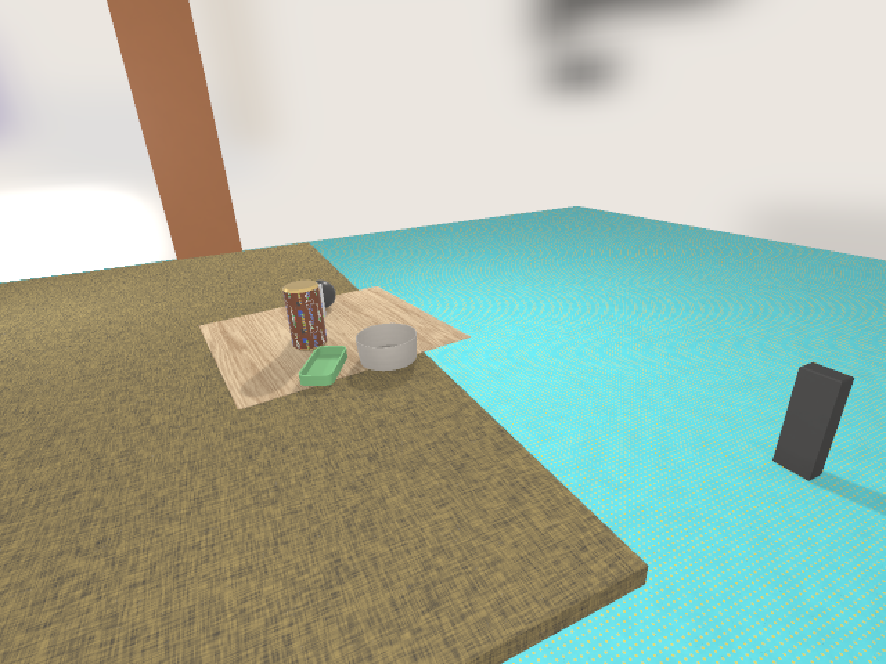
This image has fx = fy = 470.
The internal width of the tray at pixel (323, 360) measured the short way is 5.1 centimetres.
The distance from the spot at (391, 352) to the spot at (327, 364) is 12.6 centimetres.
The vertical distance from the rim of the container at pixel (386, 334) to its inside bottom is 4.3 centimetres.
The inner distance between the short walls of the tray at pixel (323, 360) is 10.7 centimetres.
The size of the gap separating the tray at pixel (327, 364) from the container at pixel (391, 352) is 2.4 centimetres.
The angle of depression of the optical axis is 23°.
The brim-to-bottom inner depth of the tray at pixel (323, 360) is 1.5 centimetres.
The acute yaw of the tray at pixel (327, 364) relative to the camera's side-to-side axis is 87°.
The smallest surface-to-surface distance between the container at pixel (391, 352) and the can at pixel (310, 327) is 9.0 centimetres.
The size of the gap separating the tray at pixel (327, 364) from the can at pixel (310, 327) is 3.0 centimetres.
